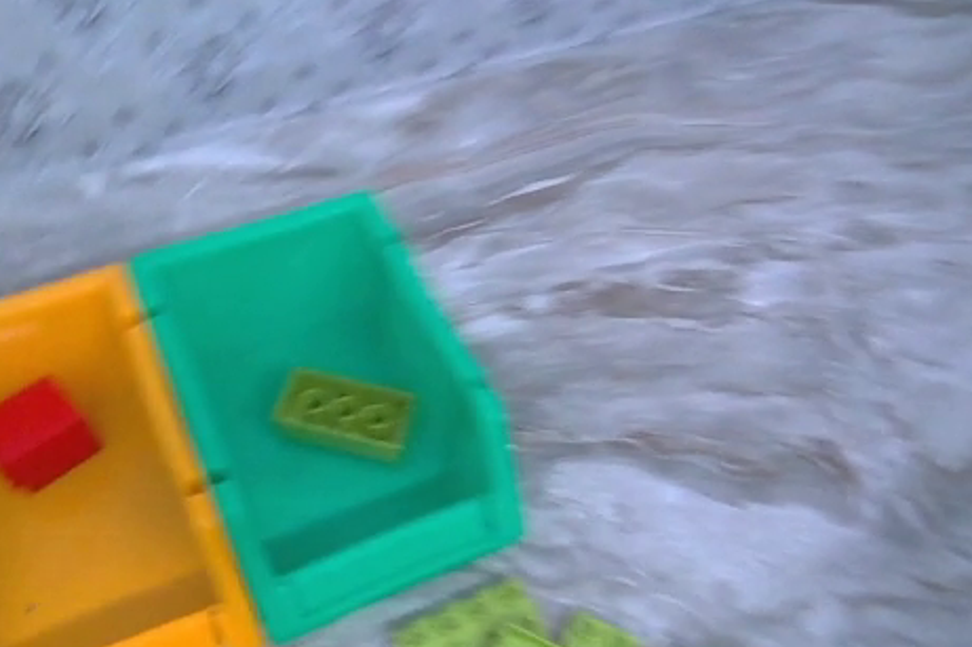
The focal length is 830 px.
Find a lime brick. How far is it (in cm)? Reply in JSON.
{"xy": [344, 412], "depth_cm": 41.7}
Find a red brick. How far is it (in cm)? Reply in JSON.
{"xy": [34, 430], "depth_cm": 37.7}
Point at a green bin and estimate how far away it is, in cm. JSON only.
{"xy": [435, 527], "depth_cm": 35.8}
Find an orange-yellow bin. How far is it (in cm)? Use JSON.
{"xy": [13, 601], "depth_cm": 36.7}
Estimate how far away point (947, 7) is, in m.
0.675
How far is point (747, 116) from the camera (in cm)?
58.2
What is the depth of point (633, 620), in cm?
39.1
